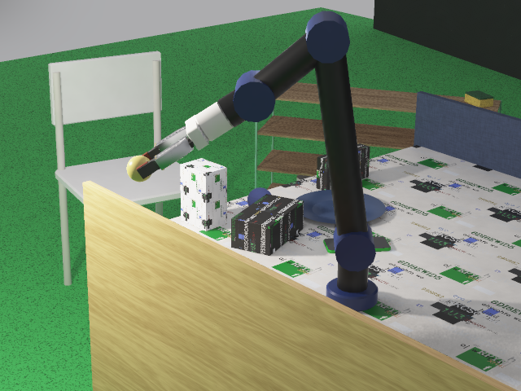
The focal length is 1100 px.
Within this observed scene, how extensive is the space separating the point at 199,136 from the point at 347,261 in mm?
409

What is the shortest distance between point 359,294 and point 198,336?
1.190 feet

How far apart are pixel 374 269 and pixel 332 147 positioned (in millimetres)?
425

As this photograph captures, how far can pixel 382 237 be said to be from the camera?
270.6cm

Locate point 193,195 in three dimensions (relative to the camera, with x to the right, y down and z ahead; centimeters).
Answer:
(-16.8, 0.1, 274.9)

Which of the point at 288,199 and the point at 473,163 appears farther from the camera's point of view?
the point at 473,163

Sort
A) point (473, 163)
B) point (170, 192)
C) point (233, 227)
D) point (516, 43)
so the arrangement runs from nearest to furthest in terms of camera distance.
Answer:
point (233, 227) → point (473, 163) → point (170, 192) → point (516, 43)

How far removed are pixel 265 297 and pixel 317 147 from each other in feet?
11.605

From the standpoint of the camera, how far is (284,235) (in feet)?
8.758

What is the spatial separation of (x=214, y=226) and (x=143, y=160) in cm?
52.4

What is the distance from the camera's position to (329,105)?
86.98 inches

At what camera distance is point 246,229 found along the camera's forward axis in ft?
8.593

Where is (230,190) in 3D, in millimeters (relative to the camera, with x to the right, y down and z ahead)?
(-138, -25, 5083)

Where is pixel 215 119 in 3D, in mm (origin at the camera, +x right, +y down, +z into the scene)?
(-93, -156, 2247)

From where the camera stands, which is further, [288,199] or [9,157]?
[9,157]

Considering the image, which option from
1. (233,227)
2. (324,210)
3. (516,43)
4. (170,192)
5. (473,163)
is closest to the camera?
(233,227)

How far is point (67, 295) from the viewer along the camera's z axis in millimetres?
4046

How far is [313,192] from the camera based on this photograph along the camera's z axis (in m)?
2.973

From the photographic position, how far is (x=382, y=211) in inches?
112.30

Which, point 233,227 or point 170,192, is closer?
point 233,227

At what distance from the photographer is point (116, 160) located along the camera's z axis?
13.318 ft

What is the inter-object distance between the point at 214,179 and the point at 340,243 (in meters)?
0.525

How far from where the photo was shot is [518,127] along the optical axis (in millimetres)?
3099
